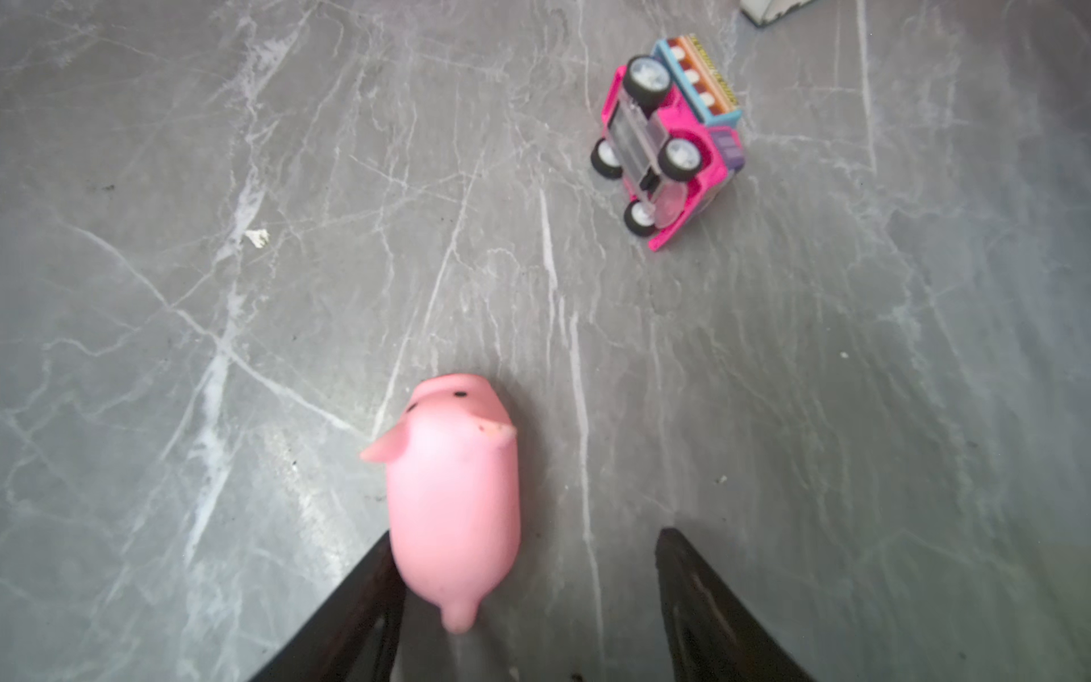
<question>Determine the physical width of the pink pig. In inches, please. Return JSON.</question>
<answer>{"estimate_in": 1.1}</answer>
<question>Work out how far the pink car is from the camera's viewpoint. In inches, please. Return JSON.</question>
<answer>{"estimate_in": 3.8}</answer>
